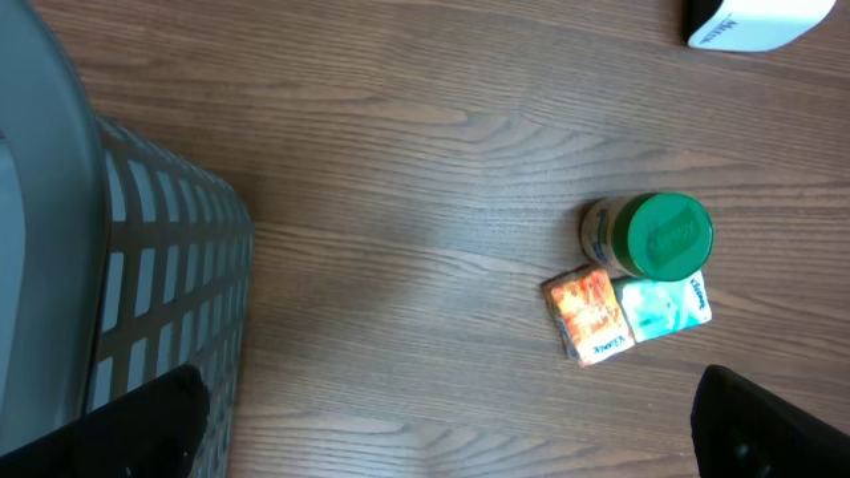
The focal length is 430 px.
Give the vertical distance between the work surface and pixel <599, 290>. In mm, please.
~30 mm

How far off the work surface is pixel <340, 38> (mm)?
~0 mm

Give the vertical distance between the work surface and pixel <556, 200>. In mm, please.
~0 mm

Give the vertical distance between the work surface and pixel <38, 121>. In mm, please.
~278 mm

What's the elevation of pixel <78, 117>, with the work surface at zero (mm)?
~276 mm

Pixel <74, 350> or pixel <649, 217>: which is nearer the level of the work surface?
pixel <649, 217>

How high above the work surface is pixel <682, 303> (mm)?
~31 mm

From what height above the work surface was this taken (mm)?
~383 mm

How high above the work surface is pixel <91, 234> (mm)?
~274 mm

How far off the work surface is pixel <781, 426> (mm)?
~319 mm

